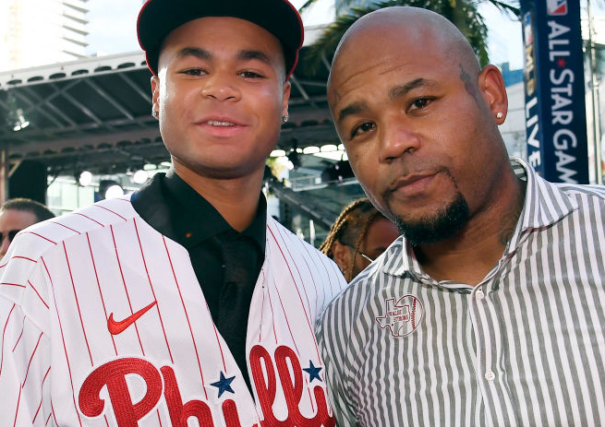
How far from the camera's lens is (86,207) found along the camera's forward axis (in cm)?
192

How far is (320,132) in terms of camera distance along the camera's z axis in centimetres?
1707

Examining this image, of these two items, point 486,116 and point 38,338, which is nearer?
point 38,338

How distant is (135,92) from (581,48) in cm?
1162

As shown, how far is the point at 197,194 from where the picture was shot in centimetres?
192

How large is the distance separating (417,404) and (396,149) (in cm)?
66

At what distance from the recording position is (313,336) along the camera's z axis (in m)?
1.99

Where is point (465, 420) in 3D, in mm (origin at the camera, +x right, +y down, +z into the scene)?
(394, 502, 1706)

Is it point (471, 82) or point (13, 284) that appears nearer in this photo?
point (13, 284)

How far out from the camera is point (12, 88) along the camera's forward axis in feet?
56.2

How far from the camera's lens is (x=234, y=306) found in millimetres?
1811

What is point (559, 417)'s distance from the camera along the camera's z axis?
162 centimetres

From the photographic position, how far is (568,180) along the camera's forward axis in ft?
23.6

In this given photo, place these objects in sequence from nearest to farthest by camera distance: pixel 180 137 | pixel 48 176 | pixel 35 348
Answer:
pixel 35 348, pixel 180 137, pixel 48 176

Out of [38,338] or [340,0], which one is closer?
[38,338]

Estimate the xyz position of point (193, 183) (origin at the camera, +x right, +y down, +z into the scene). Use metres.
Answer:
(-0.29, -0.08, 1.98)

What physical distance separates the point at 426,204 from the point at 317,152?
61.6ft

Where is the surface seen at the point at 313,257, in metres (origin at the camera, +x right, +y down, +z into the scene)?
(0.04, 0.14, 2.36)

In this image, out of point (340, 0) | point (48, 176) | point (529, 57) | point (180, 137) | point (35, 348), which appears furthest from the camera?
point (48, 176)

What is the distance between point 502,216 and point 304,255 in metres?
0.65

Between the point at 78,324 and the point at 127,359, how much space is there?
0.13 meters

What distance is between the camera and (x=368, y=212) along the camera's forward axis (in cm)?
389

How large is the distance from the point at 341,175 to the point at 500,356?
15984mm
